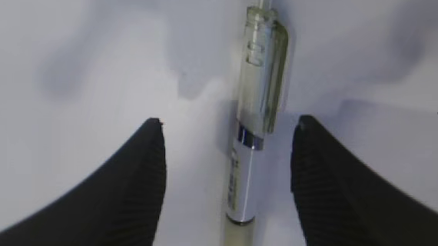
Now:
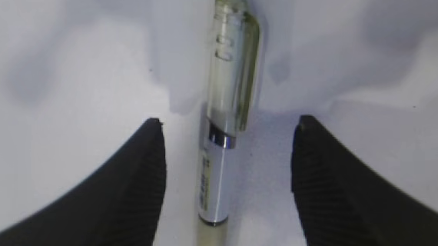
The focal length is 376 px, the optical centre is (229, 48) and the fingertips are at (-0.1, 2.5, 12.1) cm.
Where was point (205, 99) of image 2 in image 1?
[236, 102]
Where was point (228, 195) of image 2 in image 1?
[256, 195]
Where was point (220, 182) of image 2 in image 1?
[247, 182]
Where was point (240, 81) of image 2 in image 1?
[269, 85]
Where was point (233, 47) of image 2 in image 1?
[264, 53]
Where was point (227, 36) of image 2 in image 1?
[257, 43]
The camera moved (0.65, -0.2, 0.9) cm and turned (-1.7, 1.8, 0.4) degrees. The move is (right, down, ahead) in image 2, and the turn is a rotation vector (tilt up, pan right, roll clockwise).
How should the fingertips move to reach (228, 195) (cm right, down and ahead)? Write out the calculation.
In image 1: (256, 195)
Lens distortion: small
Corrected for the turn = (256, 195) rotated by (1.7, -1.8, -0.4) degrees = (245, 182)
Shift in x = 245 - 228 = 17 px
Pixels from centre = 245 - 229 = 16 px
Depth = (focal length * move right - pixels from centre * move ahead) / shift = (376 * 0.65 - 16 * 0.9) / 17 = (244.4 - 14.4) / 17 = 230 / 17 = 13.5 cm
Right of the camera = (x - centre x) * depth / focal length = (228 - 229) * 13.5 / 376 = 0.0 cm
Down from the camera = (y - centre y) * depth / focal length = (195 - 48) * 13.5 / 376 = 5.3 cm
From the fingertips = (right, down, depth) - fingertips = (0.0, 5.3, 13.5) - (-0.1, 2.5, 12.1) = (0.1, 2.8, 1.4) cm
Between the fingers? no
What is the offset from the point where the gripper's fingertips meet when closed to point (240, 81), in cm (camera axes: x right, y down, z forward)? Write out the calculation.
In image 1: (269, 85)
Lens distortion: small
Corrected for the turn = (269, 85) rotated by (1.7, -1.8, -0.4) degrees = (257, 73)
Shift in x = 257 - 240 = 17 px
Pixels from centre = 257 - 229 = 28 px
Depth = (focal length * move right - pixels from centre * move ahead) / shift = (376 * 0.65 - 28 * 0.9) / 17 = (244.4 - 25.2) / 17 = 219.2 / 17 = 12.9 cm
Right of the camera = (x - centre x) * depth / focal length = (240 - 229) * 12.9 / 376 = 0.4 cm
Down from the camera = (y - centre y) * depth / focal length = (81 - 48) * 12.9 / 376 = 1.1 cm
From the fingertips = (right, down, depth) - fingertips = (0.4, 1.1, 12.9) - (-0.1, 2.5, 12.1) = (0.5, -1.4, 0.8) cm
Between the fingers? maybe
